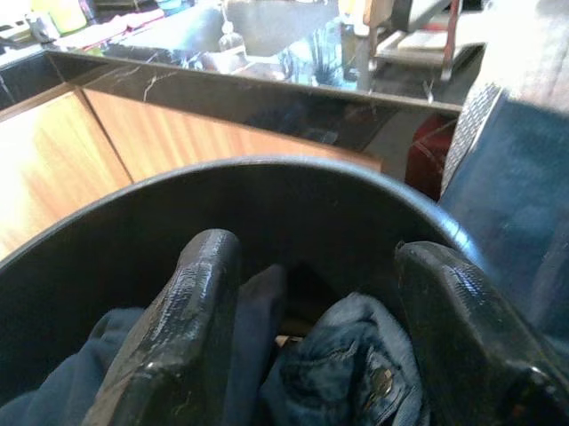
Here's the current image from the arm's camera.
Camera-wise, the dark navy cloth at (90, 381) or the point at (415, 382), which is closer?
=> The nearer one is the dark navy cloth at (90, 381).
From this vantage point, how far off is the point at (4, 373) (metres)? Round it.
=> Approximately 0.23 m.
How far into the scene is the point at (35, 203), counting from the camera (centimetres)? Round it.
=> Estimated at 100 cm.
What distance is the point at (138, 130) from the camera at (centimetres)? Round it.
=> Close to 97 cm.
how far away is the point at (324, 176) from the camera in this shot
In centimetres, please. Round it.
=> About 25 cm from the camera.
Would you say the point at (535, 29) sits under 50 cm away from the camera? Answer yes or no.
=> yes
